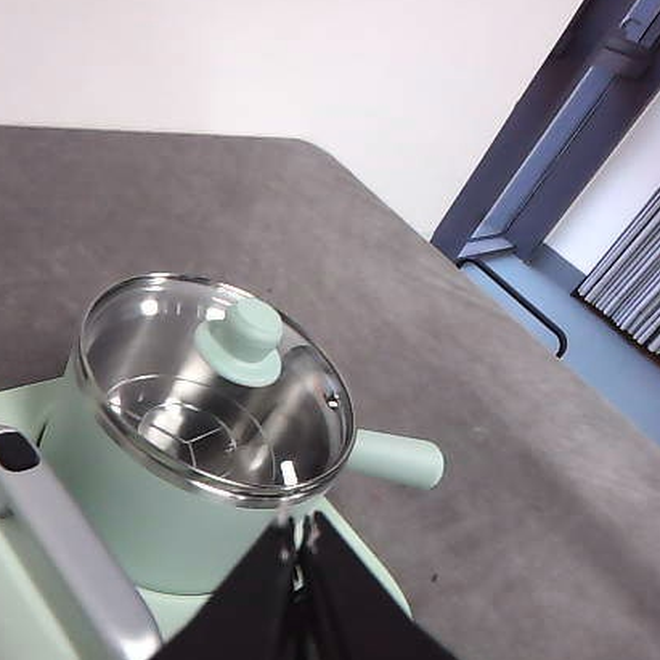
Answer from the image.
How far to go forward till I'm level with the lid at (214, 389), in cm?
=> 24.4 centimeters
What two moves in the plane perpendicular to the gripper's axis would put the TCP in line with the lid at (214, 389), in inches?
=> 1.8 inches to the left, 2.9 inches down
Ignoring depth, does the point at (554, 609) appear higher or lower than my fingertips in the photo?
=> lower
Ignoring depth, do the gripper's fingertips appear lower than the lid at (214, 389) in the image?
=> yes
